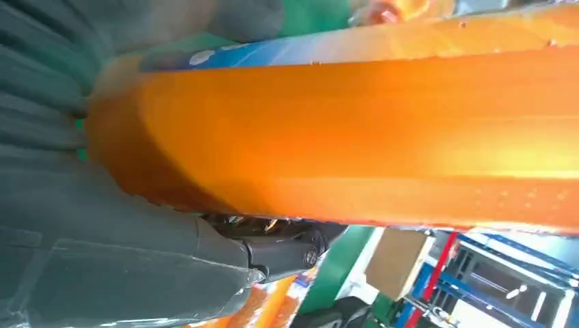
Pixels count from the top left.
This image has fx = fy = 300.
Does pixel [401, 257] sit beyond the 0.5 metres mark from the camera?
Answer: Yep
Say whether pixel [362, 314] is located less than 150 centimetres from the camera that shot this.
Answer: Yep
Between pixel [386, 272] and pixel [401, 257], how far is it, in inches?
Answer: 2.5 inches or so.
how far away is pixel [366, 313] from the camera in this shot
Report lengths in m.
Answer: That's 0.840 metres.
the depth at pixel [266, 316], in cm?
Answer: Approximately 35.3 centimetres.
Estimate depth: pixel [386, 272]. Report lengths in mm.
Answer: 905 millimetres, roughly.
